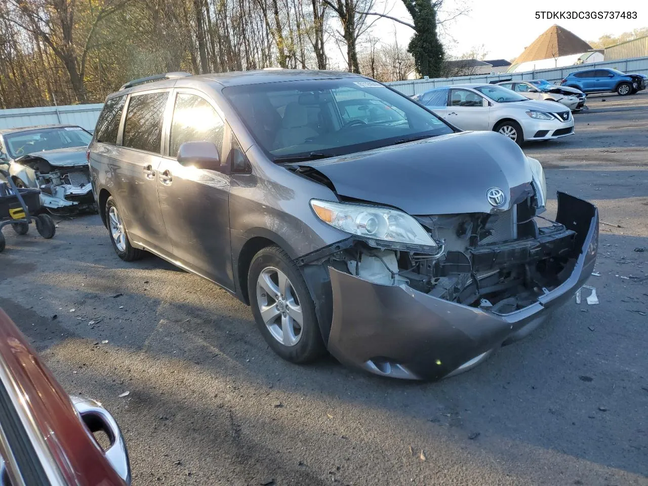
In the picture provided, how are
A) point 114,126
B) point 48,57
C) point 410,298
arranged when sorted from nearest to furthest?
point 410,298, point 114,126, point 48,57

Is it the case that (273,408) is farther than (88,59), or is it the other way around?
(88,59)

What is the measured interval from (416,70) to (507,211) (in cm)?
3347

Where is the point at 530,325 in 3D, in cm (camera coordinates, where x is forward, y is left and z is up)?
(278, -116, -46)

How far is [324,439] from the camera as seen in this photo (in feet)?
8.75

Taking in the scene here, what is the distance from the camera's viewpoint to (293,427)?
2.79 meters

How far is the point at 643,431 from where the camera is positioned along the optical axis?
2492 mm

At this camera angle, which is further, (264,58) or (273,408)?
(264,58)

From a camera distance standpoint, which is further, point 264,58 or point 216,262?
point 264,58

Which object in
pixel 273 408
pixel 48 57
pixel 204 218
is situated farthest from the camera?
pixel 48 57

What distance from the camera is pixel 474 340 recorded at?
2539mm

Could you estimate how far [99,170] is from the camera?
18.8ft

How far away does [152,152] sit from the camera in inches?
178

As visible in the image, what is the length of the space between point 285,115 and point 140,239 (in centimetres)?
235

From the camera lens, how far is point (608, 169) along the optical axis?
8812mm

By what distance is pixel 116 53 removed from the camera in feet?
88.2

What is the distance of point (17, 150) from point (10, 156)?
17 cm

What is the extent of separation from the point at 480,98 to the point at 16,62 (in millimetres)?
25089

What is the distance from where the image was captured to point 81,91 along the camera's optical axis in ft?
84.1

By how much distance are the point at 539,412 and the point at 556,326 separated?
3.49 feet

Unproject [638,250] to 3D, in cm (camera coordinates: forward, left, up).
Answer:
(498, -317, -7)

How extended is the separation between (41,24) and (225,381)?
1064 inches

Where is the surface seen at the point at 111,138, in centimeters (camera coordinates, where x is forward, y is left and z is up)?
(558, 240, 118)
